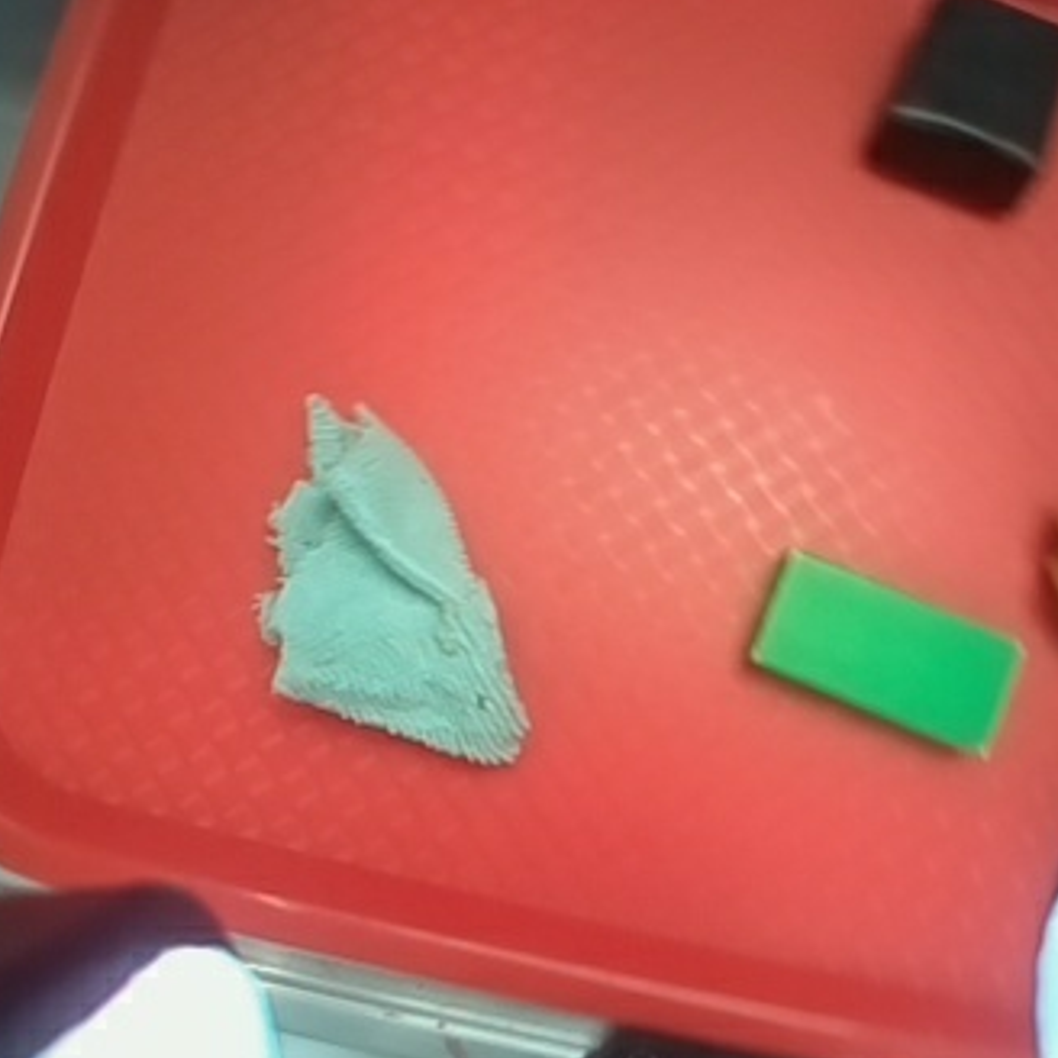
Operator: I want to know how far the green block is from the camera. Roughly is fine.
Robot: 25 cm.
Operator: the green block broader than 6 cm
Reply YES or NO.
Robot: NO.
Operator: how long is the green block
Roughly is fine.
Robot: 6 cm.
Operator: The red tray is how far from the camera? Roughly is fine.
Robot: 27 cm.
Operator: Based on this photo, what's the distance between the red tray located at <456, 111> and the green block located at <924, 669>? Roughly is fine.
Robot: 18 cm.
